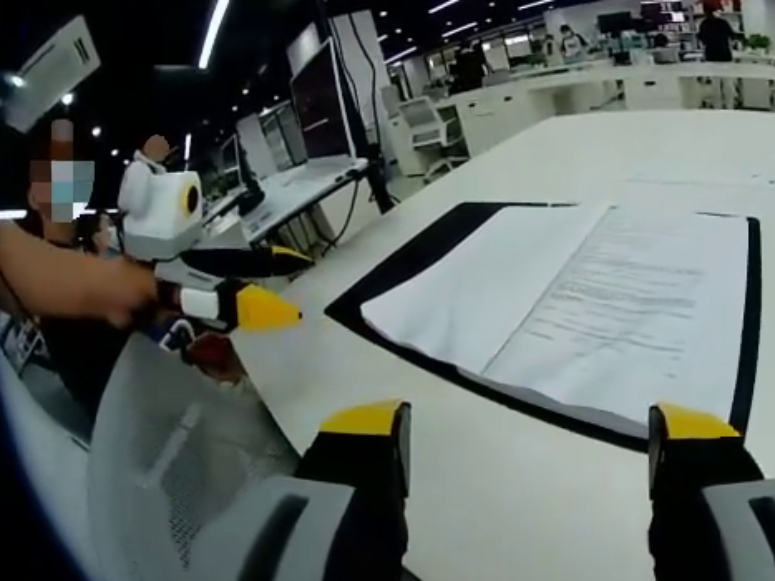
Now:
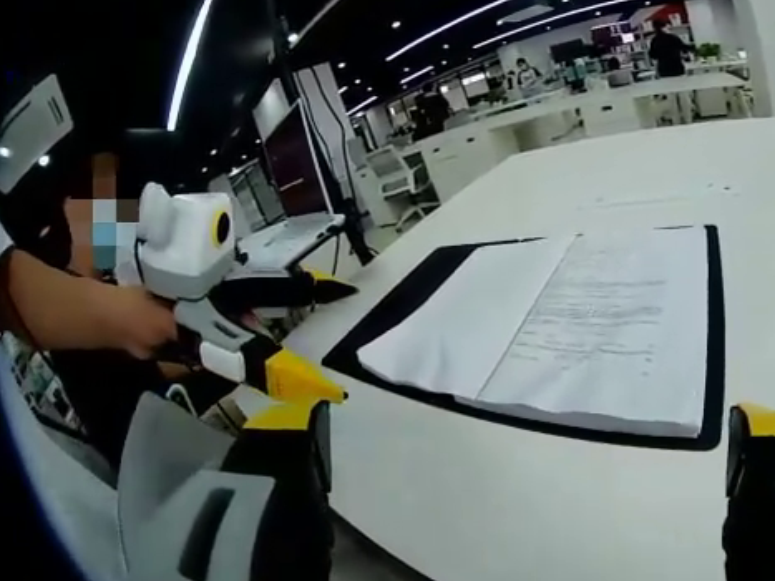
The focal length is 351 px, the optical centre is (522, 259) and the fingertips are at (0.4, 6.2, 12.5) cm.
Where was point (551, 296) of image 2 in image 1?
[577, 270]
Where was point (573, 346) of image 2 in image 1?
[594, 329]
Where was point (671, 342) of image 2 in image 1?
[701, 341]
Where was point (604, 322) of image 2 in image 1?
[631, 308]
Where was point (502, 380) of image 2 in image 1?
[511, 358]
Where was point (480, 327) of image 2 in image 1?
[495, 294]
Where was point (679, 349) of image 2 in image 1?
[710, 350]
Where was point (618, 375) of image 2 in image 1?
[640, 371]
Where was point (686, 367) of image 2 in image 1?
[716, 372]
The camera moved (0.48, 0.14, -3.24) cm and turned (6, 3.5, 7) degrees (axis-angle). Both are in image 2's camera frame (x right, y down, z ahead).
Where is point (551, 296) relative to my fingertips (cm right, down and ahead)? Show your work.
Match in image 1: (577, 270)
Lens distortion: small
Without the rotation = (577, 270) rotated by (-6, -3.5, -7) degrees = (559, 301)
Parallax in x = 559 - 551 = 8 px, too small to triangulate
Estimated depth ≈ 38.6 cm
Right of the camera = (x - centre x) · depth / focal length = (551 - 522) · 38.6 / 351 = 3.2 cm
Down from the camera = (y - centre y) · depth / focal length = (296 - 259) · 38.6 / 351 = 4.1 cm
From the fingertips = (right, down, depth) - fingertips = (3.2, 4.1, 38.6) - (0.4, 6.2, 12.5) = (2.8, -2.1, 26.1) cm
Between the fingers? no
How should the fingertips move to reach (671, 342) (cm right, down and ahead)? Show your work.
Match in image 1: (701, 341)
Lens distortion: too large to triangulate
Estimated depth ≈ 26.6 cm
Right of the camera ≈ 12.3 cm
Down from the camera ≈ 6.8 cm
From the fingertips = (right, down, depth) - fingertips = (12.3, 6.8, 26.6) - (0.4, 6.2, 12.5) = (11.9, 0.6, 14.1) cm
Between the fingers? no
